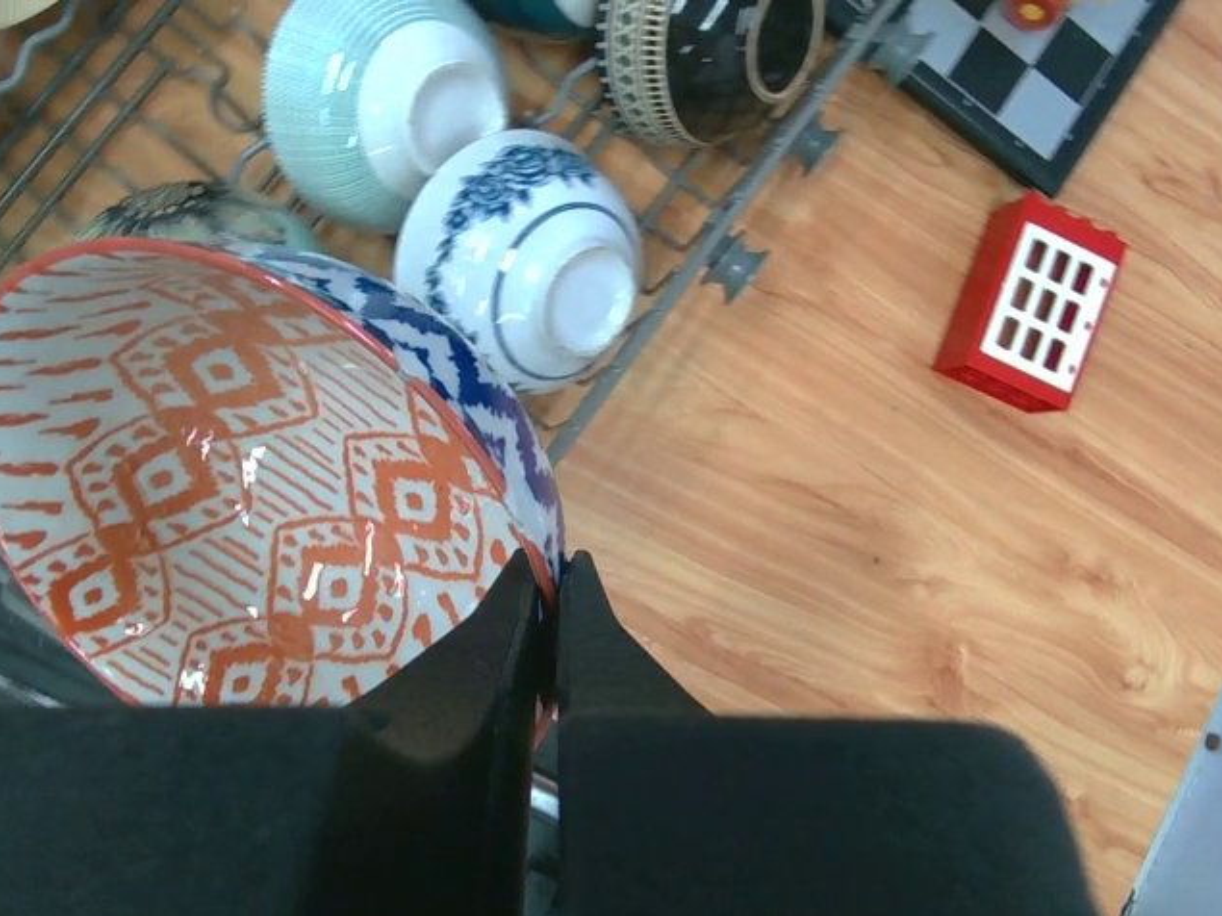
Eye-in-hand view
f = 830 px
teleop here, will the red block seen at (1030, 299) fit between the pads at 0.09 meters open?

yes

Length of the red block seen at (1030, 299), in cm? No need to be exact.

10 centimeters

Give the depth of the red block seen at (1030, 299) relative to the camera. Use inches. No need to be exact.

17 inches

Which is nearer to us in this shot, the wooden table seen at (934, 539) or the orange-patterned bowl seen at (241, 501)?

the orange-patterned bowl

